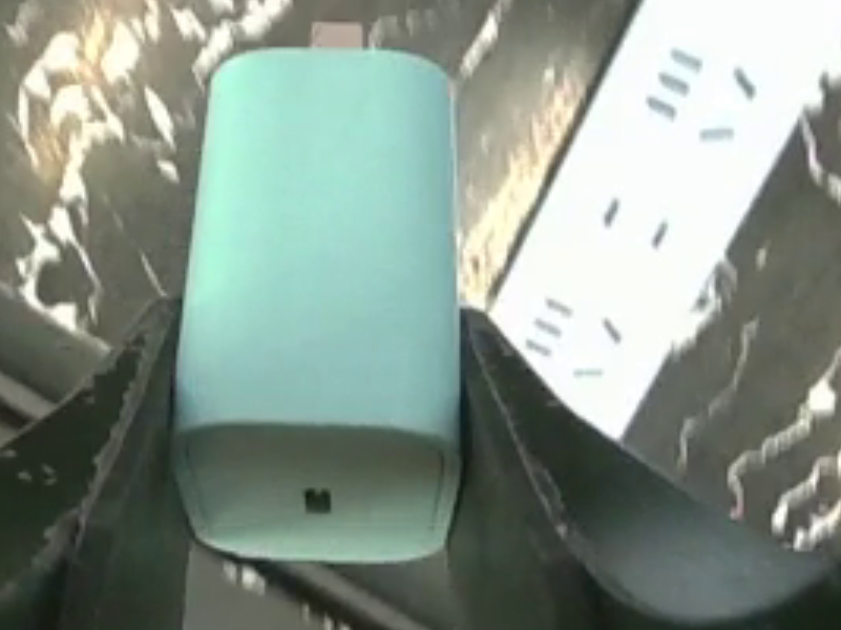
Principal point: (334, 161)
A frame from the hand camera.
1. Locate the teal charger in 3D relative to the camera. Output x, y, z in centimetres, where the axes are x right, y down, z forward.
(-0.2, 2.0, 11.8)
